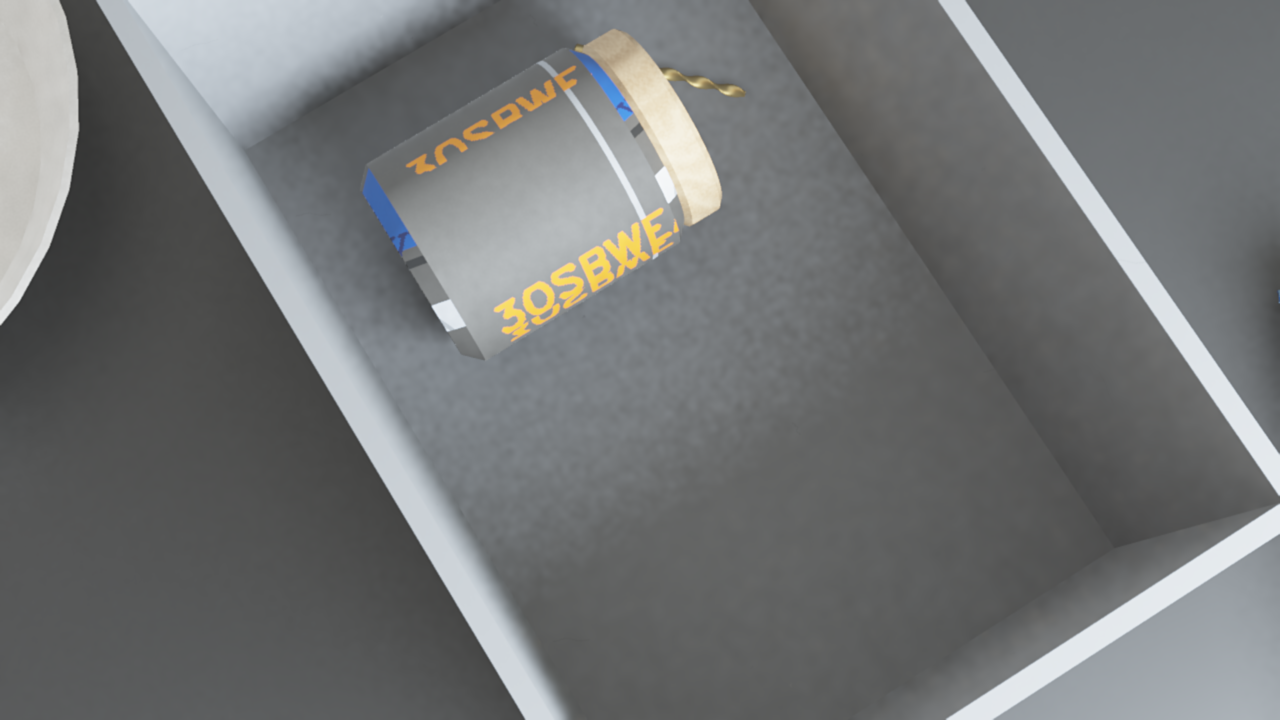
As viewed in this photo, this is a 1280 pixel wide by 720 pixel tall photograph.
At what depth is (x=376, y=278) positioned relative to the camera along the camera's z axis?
2.079ft

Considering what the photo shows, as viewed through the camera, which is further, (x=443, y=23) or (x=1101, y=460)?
(x=443, y=23)

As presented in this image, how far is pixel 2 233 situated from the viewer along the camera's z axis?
63.6cm

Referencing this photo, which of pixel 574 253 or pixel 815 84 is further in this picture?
pixel 815 84

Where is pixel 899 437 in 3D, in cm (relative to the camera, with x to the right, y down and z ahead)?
(9.2, 2.8, 62.2)

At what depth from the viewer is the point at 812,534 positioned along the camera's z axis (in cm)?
61.6

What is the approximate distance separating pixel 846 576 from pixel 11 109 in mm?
348

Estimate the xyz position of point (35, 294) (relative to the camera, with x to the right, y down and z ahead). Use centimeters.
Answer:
(-22.0, -2.4, 63.6)

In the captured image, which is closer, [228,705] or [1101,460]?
[1101,460]

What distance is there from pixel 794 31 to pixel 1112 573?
0.717 feet

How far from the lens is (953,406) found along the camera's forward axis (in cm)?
62.4

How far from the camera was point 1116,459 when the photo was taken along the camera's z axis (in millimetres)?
557

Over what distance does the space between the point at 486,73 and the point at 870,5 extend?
6.82 inches

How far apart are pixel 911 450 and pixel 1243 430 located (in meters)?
0.18

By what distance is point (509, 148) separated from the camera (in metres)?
0.56

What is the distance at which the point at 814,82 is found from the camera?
632 mm

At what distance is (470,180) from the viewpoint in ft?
1.84
